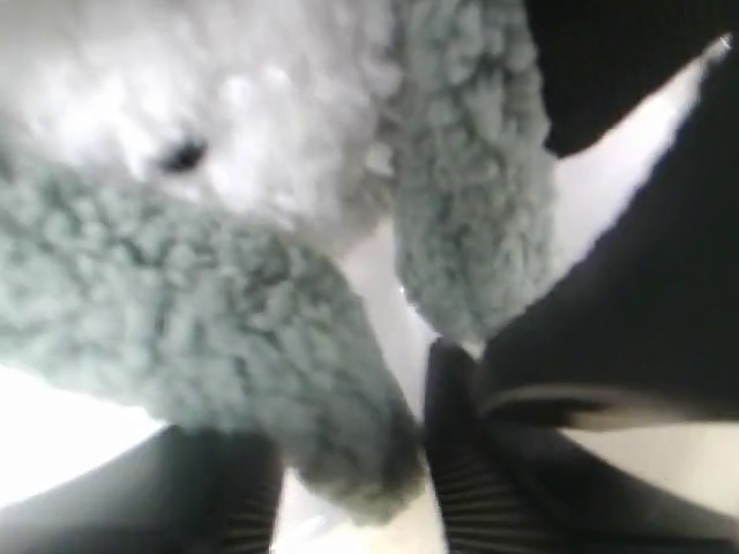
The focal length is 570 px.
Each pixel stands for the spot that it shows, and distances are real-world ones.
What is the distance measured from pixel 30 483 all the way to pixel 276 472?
103 mm

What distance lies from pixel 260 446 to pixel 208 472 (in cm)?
1.3

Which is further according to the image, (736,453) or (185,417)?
(736,453)

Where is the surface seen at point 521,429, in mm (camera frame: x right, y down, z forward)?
(22, 26, 83)

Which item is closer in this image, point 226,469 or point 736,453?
point 226,469

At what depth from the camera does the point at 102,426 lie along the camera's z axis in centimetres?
15.5

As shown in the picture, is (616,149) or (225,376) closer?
(225,376)

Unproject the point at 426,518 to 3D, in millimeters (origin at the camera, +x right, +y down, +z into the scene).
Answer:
(14, 63, 135)

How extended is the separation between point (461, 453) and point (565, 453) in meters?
0.016

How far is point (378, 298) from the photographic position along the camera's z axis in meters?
0.145

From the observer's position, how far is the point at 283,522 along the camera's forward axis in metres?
0.140

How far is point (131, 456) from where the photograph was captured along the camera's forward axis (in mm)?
69

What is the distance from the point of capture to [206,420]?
7.9 cm

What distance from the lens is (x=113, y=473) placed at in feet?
0.209

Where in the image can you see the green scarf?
(243,334)

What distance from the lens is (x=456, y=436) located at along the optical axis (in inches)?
3.55

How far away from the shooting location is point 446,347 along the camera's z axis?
0.112 metres
